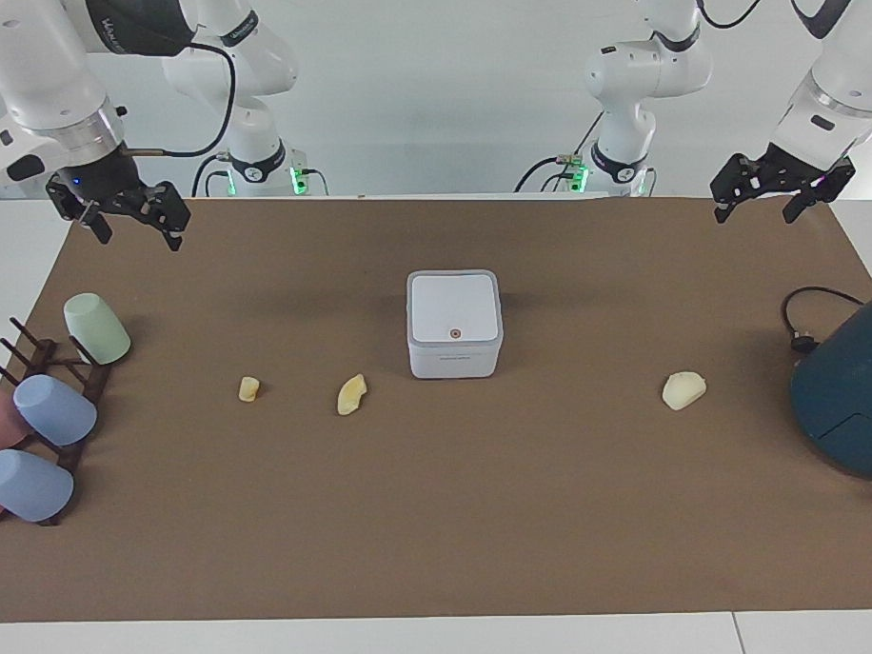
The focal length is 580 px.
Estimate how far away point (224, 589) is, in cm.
79.2
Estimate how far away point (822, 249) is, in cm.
118.3
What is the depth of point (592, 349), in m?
1.030
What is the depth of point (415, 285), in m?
0.953
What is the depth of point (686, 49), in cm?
108.7
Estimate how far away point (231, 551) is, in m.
0.822
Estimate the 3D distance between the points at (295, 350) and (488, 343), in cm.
34.8
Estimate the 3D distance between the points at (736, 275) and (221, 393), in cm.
97.3
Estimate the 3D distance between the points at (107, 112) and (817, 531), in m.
1.062
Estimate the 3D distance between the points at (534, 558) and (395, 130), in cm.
141.5
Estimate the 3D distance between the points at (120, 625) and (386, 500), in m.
0.379
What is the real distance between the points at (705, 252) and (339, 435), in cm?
79.2
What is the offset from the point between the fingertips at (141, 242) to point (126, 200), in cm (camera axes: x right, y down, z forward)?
2.5, -3.8, -8.2
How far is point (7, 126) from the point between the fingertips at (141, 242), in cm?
20.8
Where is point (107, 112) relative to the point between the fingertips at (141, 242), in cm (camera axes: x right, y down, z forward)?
5.4, -10.8, -17.1
